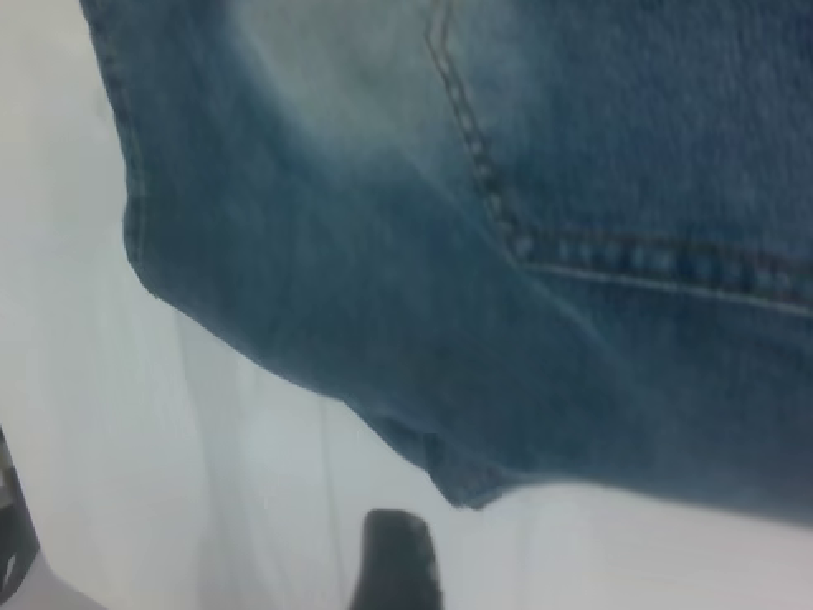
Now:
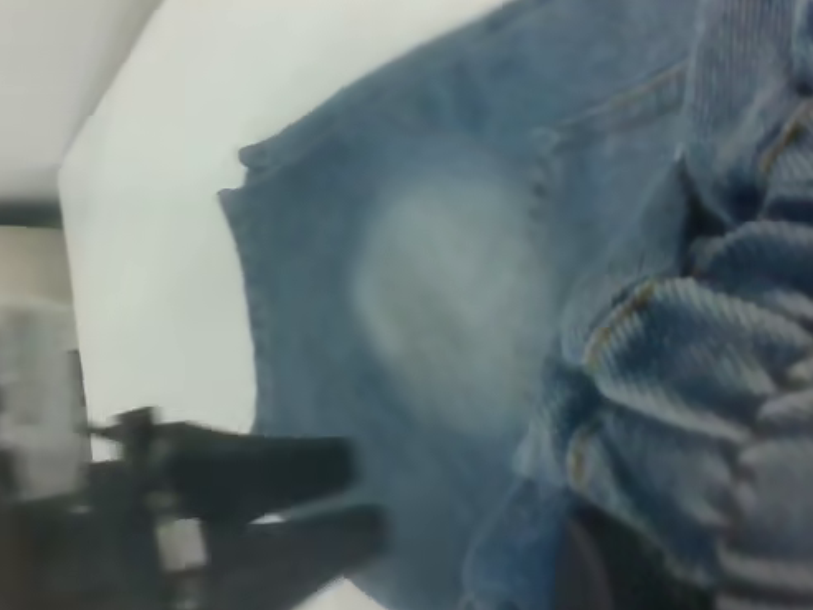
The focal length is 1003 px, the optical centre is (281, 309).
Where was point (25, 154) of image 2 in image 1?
out of view
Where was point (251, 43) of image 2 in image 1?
out of view
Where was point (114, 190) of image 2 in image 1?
out of view
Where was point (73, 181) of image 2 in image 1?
out of view
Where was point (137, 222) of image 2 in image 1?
out of view
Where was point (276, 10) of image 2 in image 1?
out of view
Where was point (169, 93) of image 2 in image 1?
out of view
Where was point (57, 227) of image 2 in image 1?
out of view
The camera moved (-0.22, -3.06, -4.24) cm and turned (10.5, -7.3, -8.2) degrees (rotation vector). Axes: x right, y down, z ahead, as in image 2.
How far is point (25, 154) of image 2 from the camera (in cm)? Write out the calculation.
In image 1: out of view, so can't triangulate
Depth by eye ≈ 99.6 cm
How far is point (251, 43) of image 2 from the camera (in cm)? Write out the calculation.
In image 1: out of view, so can't triangulate
Depth by eye ≈ 55.0 cm
